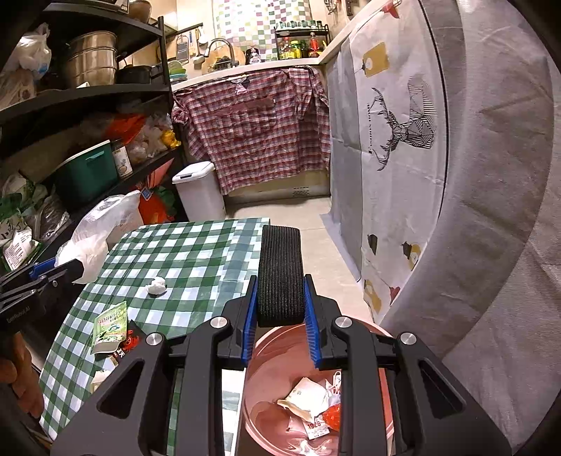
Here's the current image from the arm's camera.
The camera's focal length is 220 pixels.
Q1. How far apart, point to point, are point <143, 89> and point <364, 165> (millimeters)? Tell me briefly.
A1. 938 mm

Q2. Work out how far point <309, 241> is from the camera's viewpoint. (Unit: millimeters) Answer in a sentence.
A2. That's 976 mm.

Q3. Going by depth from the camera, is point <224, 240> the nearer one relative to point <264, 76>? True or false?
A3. True.

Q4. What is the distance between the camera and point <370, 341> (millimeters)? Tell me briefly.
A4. Close to 65 mm.

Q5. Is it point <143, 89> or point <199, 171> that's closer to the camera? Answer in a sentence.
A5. The closer one is point <143, 89>.

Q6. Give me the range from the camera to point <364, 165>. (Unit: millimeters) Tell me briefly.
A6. 515 mm or so.

